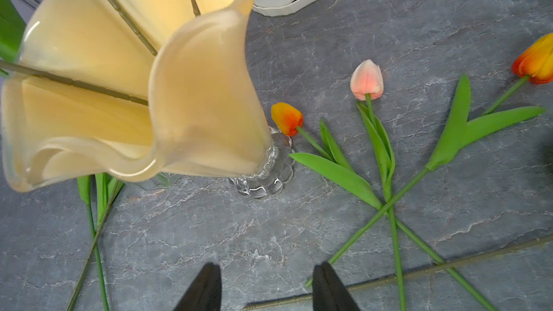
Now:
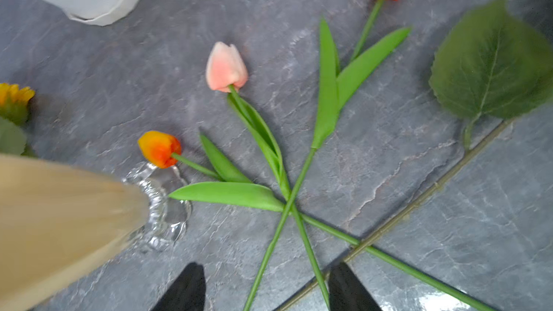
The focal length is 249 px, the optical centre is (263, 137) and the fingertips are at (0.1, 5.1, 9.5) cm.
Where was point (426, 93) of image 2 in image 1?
[544, 166]
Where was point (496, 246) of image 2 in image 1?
out of view
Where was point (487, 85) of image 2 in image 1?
out of view
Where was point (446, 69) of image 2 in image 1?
out of view
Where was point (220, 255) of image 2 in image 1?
[305, 222]
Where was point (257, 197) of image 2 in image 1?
[361, 188]
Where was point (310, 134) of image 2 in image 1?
[423, 158]
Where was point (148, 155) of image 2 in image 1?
[278, 120]
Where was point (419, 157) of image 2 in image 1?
[522, 214]
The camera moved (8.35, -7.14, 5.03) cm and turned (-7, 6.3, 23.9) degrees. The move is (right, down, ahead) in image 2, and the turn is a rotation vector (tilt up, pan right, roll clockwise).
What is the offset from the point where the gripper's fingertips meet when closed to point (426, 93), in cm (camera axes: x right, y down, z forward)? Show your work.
Same point in image 1: (544, 166)
Lens distortion: small, but non-square pixels can throw off triangulation
Depth by eye ≈ 19.7 cm
Right of the camera ≈ 12.9 cm
Down from the camera ≈ -3.2 cm
From the fingertips = (right, down, depth) − fingertips = (12.9, -3.2, 19.7) − (0.1, 5.1, 9.5) = (12.8, -8.3, 10.2) cm
If I closed now, would that point be between the fingertips? no
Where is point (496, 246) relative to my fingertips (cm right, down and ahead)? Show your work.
Same point in image 1: out of view, so can't triangulate
Depth by eye ≈ 17.4 cm
Right of the camera ≈ 16.3 cm
Down from the camera ≈ 7.2 cm
From the fingertips = (right, down, depth) − fingertips = (16.3, 7.2, 17.4) − (0.1, 5.1, 9.5) = (16.2, 2.1, 7.9) cm
If I closed now, would that point be between the fingertips? no
